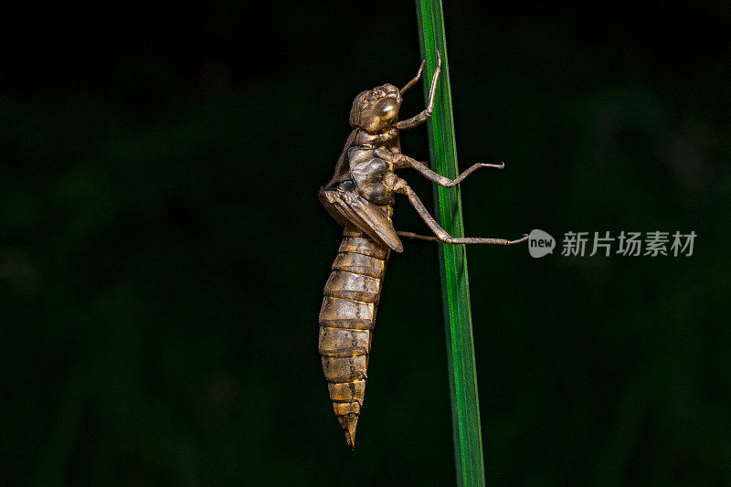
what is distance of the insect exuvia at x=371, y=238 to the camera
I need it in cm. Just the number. 11.5
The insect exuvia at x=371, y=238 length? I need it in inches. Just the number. 1.8
